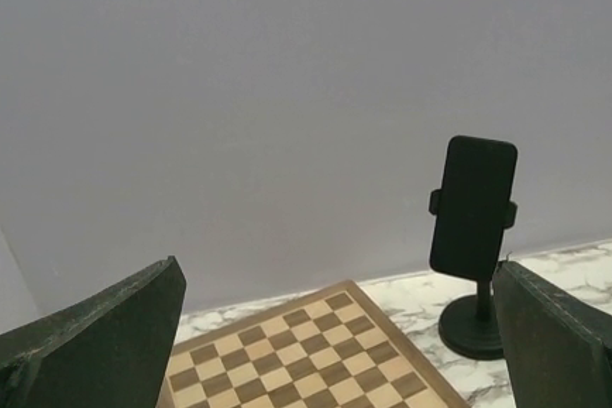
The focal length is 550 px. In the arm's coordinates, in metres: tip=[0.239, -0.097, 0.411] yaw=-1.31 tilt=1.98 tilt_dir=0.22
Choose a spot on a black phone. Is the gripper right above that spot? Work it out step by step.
Black phone: pixel (471, 206)
Spot straight below the gripper: below the image
Error right in the image ~ 0.104 m
Error up in the image ~ 0.377 m
Image right, in the arm's axes = (cos(yaw), sin(yaw)) = (cos(-1.31), sin(-1.31)) = (0.258, -0.966)
Image up, in the arm's axes = (-sin(yaw), cos(yaw)) = (0.966, 0.258)
Move = error right * image right + error up * image up = 0.104 * (0.258, -0.966) + 0.377 * (0.966, 0.258) = (0.391, -0.003) m
Goal = tip + move = (0.239, -0.097) + (0.391, -0.003) = (0.630, -0.100) m
Length of the move = sqrt(0.391**2 + (-0.003)**2) = 0.391 m
Lined up (within 0.02 m)? 0.391 >= 0.02, so no
